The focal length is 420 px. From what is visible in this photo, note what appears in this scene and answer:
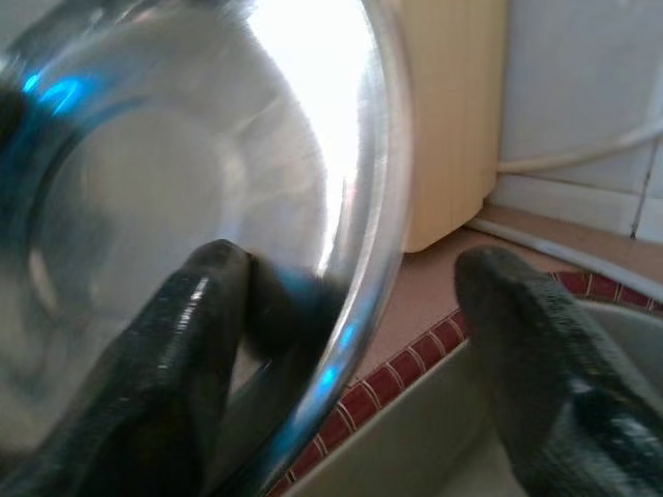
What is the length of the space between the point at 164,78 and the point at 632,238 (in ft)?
1.19

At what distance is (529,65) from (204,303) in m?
0.38

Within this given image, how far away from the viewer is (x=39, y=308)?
0.13m

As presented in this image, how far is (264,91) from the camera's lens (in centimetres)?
11.4

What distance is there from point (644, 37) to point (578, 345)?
336mm

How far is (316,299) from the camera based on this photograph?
0.311 feet

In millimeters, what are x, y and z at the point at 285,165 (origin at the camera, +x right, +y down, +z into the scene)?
(-12, -21, 111)

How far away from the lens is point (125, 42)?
133 millimetres

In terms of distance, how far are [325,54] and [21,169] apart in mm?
113

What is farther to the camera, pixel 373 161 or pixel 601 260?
pixel 601 260

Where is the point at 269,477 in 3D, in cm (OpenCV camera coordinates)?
(-1.0, 4.2, 7.2)

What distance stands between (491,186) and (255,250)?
0.33 metres

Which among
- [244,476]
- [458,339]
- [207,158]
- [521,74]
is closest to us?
[244,476]

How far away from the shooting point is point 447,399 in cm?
26.6

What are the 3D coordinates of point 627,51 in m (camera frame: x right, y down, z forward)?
(0.219, -0.140, 0.298)

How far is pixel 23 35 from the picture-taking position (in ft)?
0.44

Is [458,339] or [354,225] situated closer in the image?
[354,225]

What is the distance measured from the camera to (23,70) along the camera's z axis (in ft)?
0.46

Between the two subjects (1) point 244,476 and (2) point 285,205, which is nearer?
(1) point 244,476

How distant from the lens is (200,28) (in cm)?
12.0

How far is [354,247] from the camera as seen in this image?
0.09 meters

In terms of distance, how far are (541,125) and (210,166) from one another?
13.16 inches

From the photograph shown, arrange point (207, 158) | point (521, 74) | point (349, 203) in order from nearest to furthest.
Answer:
point (349, 203) → point (207, 158) → point (521, 74)
